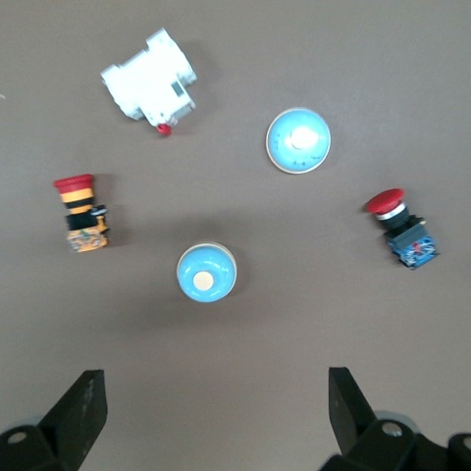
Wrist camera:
Query: The white breaker, left or right of the fingertips, and how much? [inches] A rough figure will do. Leave out the unit. Use signs: + is right.
Result: -3
Query: Shift the hand to face the glossy round blue bell near (299,136): how much over and up or down? [inches] A rough figure will do. Leave out the unit. Use signs: + is right and down.
Result: 3, -5
Query: How much more forward travel do the fingers need to be level with the white breaker? [inches] A rough figure will do. Leave out the unit.
Result: 8
Query: After a 17 in push forward along its pointing axis, is the end effector still shy of the glossy round blue bell near (299,136)?
Result: no
